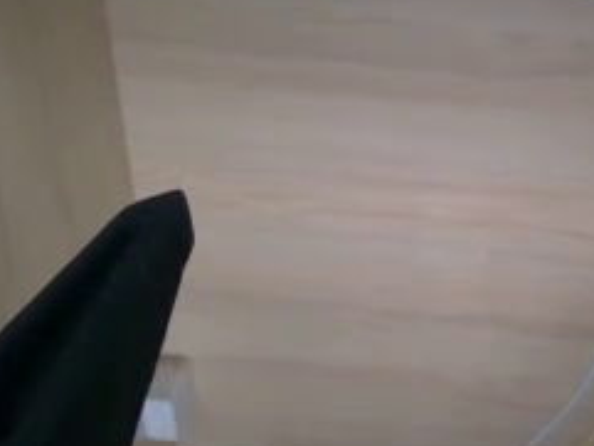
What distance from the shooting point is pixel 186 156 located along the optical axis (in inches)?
36.18

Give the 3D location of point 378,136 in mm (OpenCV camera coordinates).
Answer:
(86, -91, 871)

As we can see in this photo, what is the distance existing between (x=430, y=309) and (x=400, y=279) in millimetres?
60

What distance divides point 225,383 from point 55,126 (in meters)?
0.50

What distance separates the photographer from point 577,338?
99.8 cm

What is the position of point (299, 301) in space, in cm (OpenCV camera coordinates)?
(0.2, 10.1, 102.6)

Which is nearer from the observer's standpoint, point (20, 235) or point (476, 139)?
point (20, 235)

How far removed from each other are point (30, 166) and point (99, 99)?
133 mm

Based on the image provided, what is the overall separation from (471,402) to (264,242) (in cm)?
37.7

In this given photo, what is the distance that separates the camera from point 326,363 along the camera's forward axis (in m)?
1.09

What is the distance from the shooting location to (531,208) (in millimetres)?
896

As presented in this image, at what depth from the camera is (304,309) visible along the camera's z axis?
103.4 cm

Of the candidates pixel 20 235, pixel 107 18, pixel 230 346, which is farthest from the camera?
pixel 230 346

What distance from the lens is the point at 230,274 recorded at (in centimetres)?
101.6

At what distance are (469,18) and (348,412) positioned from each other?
599mm

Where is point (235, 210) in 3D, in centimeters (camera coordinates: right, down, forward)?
(-7.0, -1.2, 95.4)

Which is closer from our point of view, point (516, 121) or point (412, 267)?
point (516, 121)

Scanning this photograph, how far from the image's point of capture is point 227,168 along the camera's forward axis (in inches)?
36.33

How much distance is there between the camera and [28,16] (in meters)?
0.70

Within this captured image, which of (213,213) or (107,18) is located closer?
(107,18)

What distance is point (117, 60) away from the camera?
862 millimetres

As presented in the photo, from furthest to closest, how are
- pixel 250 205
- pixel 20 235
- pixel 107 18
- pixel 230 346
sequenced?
pixel 230 346, pixel 250 205, pixel 107 18, pixel 20 235

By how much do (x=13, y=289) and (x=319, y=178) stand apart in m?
0.33
